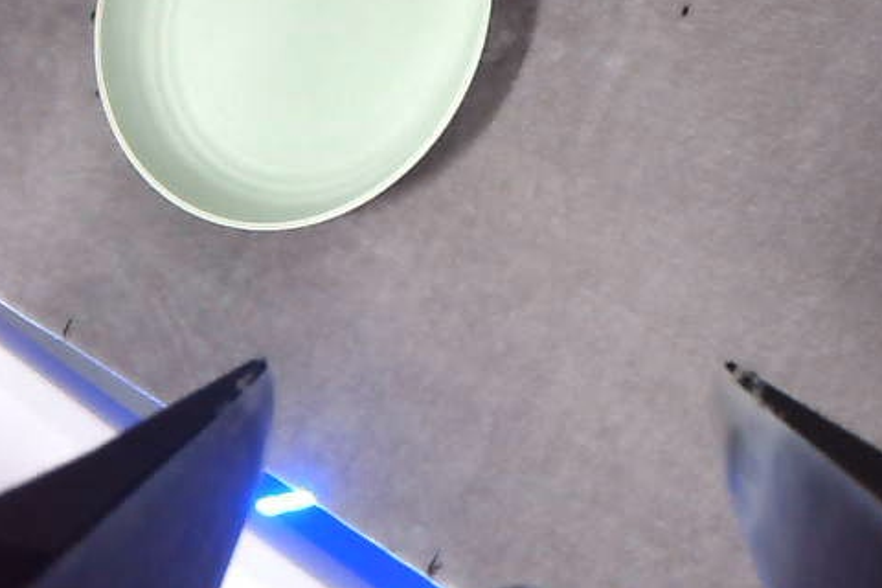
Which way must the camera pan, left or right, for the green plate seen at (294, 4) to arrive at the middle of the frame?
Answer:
Left
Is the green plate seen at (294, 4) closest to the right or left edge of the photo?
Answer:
Left
